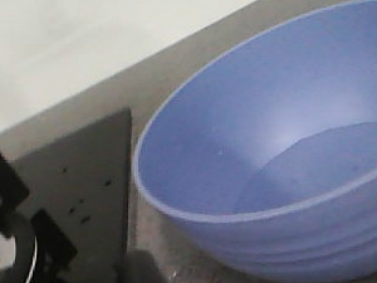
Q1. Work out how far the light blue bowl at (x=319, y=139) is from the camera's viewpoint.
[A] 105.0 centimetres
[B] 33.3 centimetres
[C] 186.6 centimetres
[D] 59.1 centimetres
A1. [B] 33.3 centimetres

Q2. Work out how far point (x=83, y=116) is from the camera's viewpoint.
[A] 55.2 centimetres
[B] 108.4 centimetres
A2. [A] 55.2 centimetres

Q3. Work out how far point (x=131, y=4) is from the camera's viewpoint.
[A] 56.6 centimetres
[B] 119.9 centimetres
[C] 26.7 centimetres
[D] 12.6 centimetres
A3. [A] 56.6 centimetres

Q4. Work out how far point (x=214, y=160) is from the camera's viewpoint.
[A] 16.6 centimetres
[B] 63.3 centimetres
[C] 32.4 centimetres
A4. [C] 32.4 centimetres

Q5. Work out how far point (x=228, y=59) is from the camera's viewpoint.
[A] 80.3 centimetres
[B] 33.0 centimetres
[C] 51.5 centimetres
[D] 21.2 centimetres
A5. [B] 33.0 centimetres

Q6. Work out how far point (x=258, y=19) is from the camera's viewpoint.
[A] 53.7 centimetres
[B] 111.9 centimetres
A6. [A] 53.7 centimetres

